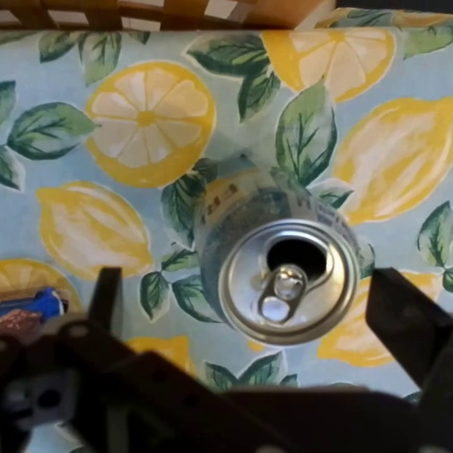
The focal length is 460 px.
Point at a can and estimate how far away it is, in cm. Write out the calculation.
Pixel: (276, 244)
Edges: (233, 328), (307, 191)
Size in pixels = √((307 - 233)² + (328 - 191)²) = 156 px
Real size ≈ 6.2 cm
Depth = focal length × real size / size in pixels = 460 × 6.2 / 156 = 18.3 cm
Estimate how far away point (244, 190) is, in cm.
20.0
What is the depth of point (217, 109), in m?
0.276
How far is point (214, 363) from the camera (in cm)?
32.5
